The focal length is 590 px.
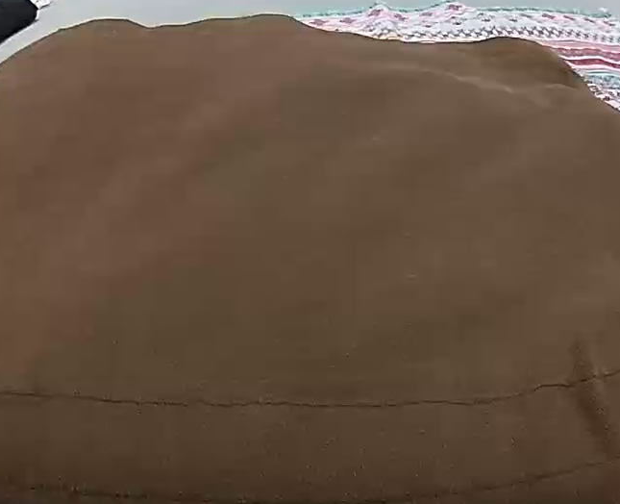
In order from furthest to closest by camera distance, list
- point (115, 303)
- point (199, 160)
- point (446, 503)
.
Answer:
point (199, 160), point (115, 303), point (446, 503)

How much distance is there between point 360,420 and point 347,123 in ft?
0.497

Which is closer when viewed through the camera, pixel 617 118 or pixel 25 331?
pixel 25 331

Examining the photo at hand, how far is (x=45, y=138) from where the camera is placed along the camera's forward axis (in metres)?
0.272

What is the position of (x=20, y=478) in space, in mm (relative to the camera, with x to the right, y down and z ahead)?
(-90, 66, 159)

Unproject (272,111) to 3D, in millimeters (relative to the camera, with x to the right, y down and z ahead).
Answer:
(-18, -68, 281)

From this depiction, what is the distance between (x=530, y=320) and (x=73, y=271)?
160 mm

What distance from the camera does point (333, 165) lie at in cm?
24.6

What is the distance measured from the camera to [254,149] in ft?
0.839

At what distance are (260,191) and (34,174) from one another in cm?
10.7

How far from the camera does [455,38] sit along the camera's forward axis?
0.525m

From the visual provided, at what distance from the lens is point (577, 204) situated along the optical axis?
23.0 cm

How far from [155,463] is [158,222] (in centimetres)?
9.7

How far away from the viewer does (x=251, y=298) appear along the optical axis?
0.195 m

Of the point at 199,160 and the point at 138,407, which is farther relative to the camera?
the point at 199,160

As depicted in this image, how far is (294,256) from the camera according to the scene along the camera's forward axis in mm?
209

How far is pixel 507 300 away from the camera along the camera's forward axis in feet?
0.628

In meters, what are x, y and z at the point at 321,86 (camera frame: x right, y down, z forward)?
(0.005, -0.085, 0.299)

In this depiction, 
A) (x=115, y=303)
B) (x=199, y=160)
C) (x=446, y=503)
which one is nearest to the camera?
(x=446, y=503)

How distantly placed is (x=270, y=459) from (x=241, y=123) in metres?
0.165

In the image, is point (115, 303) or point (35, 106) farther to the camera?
point (35, 106)

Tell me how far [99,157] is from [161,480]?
0.156 metres

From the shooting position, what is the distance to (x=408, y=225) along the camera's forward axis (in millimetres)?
220
